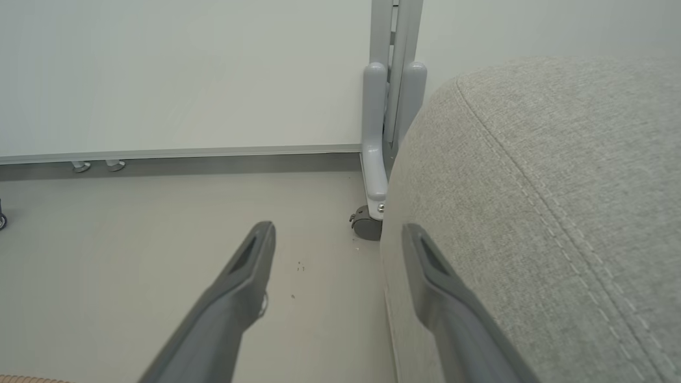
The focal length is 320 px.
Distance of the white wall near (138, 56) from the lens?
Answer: 20.6 inches.
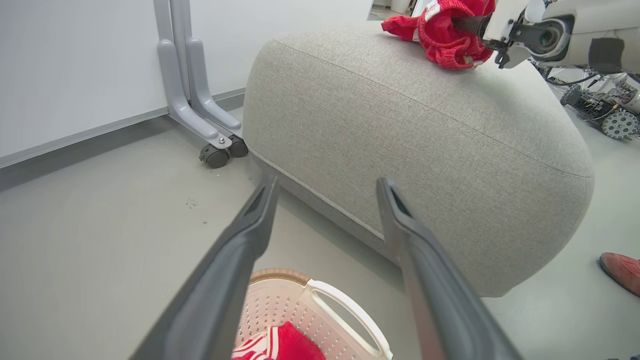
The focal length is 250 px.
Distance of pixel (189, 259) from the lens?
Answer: 16.4 inches.
